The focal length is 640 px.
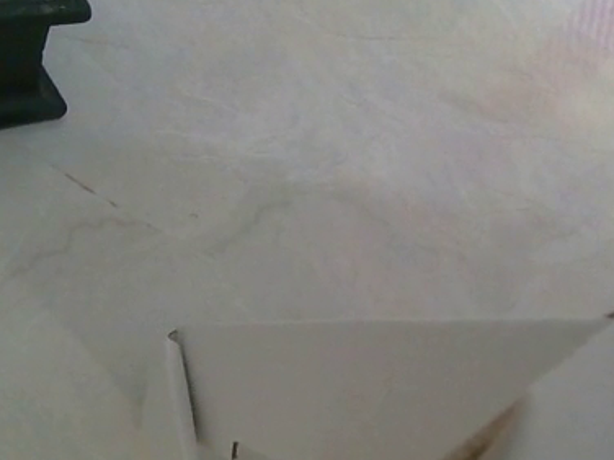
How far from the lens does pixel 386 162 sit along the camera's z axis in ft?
0.861

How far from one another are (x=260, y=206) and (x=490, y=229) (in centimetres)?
10.8

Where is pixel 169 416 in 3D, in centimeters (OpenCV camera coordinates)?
(-3.2, 4.3, 14.5)

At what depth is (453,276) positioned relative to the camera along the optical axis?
246 millimetres

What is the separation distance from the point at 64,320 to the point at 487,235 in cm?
17.3

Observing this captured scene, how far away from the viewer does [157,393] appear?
0.155 meters

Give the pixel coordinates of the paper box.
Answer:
(379, 380)

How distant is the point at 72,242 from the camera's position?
0.182 metres

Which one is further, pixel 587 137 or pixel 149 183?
pixel 587 137

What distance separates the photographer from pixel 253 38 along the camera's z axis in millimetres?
264

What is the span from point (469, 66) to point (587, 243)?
108 millimetres

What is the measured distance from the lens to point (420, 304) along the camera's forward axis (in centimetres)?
23.0

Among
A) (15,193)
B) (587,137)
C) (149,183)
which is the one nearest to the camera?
(15,193)

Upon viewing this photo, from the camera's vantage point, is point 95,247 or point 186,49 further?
point 186,49

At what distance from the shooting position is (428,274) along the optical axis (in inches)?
9.44

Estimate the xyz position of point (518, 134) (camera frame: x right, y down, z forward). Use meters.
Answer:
(0.106, -0.048, 0.321)

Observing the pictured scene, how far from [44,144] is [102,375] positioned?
0.073 m

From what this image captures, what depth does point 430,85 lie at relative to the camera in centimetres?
30.6
